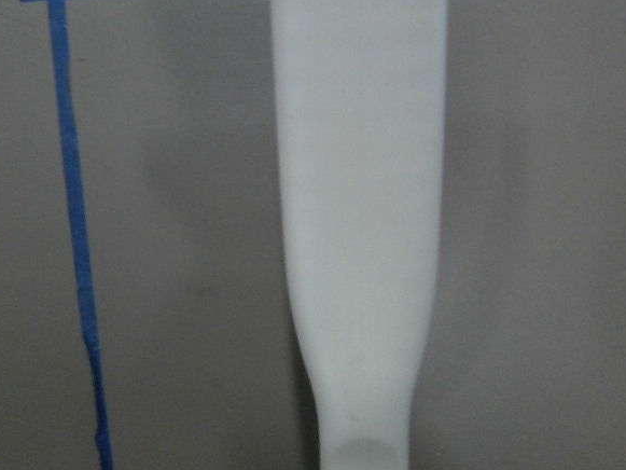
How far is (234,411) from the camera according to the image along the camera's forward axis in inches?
11.71

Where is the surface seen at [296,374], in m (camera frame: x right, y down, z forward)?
(-0.010, 0.082, 0.294)

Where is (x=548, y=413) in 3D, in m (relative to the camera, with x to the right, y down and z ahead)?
(0.139, 0.105, 0.292)

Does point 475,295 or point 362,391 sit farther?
point 475,295

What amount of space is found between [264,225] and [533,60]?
171 mm

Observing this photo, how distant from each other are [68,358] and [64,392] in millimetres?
22

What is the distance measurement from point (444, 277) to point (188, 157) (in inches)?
6.29

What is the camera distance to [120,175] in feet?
0.92

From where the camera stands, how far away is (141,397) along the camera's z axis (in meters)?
0.30

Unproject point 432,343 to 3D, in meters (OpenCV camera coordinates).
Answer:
(0.069, 0.063, 0.289)

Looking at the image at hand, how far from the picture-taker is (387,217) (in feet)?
0.49

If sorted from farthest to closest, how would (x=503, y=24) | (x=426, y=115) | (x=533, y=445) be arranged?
(x=533, y=445), (x=503, y=24), (x=426, y=115)

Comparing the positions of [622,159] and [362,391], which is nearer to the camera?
[362,391]

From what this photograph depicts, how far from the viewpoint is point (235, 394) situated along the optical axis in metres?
0.30

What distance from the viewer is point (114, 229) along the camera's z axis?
28.6cm

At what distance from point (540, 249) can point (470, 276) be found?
0.04 meters

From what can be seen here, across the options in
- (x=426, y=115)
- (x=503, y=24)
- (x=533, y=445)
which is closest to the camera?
(x=426, y=115)

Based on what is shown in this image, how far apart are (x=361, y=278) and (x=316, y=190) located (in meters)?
0.03

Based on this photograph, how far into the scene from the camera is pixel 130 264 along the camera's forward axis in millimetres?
288

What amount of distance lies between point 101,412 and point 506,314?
24.7 cm

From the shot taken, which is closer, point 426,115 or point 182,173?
point 426,115

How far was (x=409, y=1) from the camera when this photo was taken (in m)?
0.14

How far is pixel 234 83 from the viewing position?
0.895 feet
